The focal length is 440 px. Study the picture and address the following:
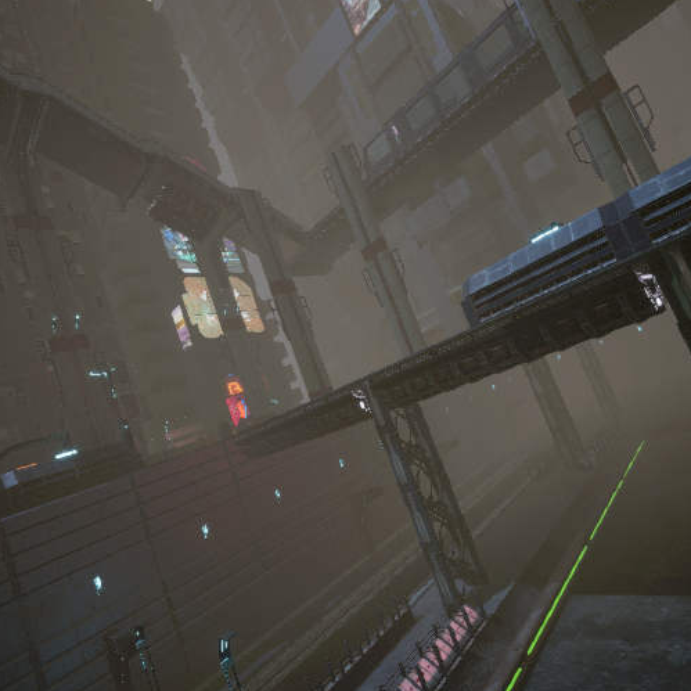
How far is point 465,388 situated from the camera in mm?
53099

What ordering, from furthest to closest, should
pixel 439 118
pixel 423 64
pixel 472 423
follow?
1. pixel 472 423
2. pixel 423 64
3. pixel 439 118

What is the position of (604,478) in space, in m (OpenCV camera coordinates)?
(19.75, 10.13, 32.85)

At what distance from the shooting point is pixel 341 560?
33.0 m

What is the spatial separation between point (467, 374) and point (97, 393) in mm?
24580

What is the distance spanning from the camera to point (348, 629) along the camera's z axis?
23.7m

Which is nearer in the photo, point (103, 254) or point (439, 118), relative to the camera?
point (439, 118)

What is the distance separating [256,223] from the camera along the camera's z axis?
115 ft

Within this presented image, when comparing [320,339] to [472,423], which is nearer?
[472,423]

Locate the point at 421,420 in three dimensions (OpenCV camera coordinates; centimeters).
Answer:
(414, 404, 2365)

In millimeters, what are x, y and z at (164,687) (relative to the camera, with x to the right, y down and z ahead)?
(-9363, 17755, 23098)

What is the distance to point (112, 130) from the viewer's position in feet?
102

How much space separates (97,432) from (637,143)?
35739mm

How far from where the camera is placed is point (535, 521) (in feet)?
92.4

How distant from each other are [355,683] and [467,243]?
36.8 metres

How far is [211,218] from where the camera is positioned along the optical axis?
117ft

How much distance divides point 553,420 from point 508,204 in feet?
64.9

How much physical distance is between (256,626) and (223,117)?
80915 millimetres

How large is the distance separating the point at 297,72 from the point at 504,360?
56.5m

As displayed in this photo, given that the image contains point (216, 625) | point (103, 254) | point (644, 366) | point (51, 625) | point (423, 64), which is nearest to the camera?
point (51, 625)

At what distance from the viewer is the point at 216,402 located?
42193 millimetres

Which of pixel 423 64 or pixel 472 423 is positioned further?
pixel 472 423

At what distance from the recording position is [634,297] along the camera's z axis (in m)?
13.9
